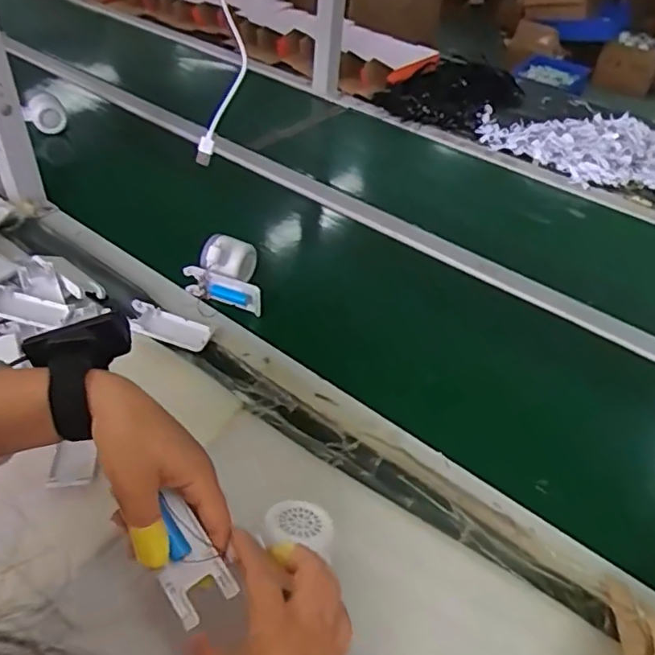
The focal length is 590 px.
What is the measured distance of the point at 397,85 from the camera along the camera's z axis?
4.119 feet

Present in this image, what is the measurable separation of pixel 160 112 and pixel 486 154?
2.038 feet

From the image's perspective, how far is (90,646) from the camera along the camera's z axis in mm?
441

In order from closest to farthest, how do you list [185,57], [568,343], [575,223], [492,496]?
[492,496], [568,343], [575,223], [185,57]

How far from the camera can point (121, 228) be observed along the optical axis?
50.35 inches

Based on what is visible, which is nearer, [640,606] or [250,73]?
[640,606]

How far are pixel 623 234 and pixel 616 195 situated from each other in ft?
0.324

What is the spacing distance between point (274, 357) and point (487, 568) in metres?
0.306

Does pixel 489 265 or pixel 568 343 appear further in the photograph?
pixel 489 265

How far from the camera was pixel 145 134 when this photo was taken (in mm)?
1133

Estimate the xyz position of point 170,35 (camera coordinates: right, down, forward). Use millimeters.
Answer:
(-395, -736, 1465)

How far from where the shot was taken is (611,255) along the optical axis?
959mm

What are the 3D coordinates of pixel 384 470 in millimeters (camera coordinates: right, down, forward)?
(55, 138, 569)

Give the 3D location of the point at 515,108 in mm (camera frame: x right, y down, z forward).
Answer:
(418, -488, 1302)

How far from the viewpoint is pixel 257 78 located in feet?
4.122

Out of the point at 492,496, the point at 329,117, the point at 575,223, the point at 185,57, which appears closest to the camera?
the point at 492,496

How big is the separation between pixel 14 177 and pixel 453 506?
81.6cm

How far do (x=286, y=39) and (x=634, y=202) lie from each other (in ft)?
2.699

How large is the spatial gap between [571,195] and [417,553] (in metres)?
0.764

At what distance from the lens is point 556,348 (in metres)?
0.746

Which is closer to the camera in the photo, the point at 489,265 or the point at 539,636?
the point at 539,636

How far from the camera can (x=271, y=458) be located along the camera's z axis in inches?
21.82

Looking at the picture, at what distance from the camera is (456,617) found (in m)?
0.463
